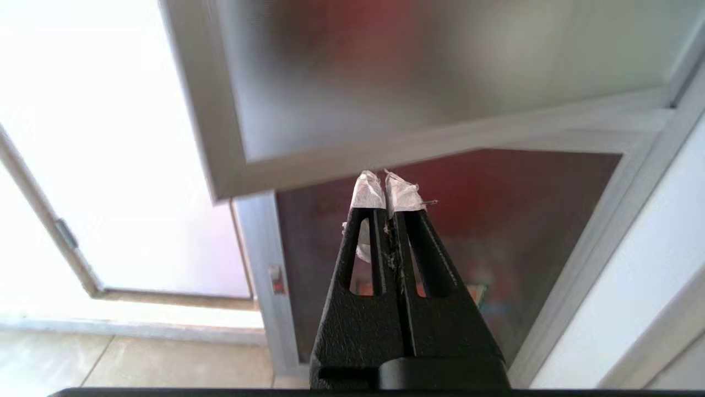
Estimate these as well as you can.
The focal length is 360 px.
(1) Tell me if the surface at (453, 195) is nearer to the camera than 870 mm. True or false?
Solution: true
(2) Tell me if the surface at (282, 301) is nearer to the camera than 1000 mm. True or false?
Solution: true
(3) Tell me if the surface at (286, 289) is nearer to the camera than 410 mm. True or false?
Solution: false
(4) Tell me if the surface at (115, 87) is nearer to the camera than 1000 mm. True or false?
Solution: true
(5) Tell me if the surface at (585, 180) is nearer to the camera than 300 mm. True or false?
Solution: false
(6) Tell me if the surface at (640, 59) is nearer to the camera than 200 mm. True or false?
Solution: false
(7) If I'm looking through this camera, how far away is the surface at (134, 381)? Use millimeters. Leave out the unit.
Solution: 1136
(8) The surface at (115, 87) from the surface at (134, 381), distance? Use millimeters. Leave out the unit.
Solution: 929
